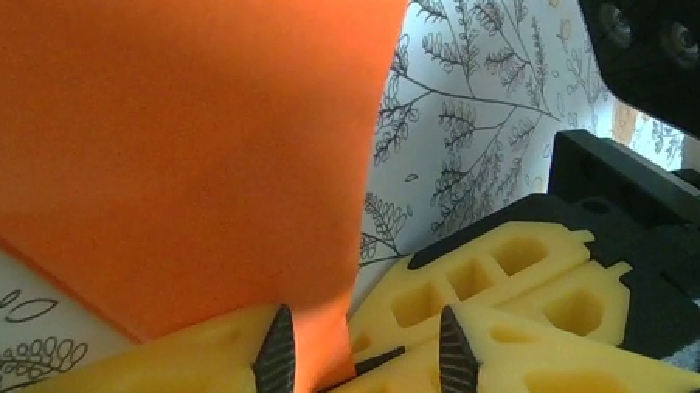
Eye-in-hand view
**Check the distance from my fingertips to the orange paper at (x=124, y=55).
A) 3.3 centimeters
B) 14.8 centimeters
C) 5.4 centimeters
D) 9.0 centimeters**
C

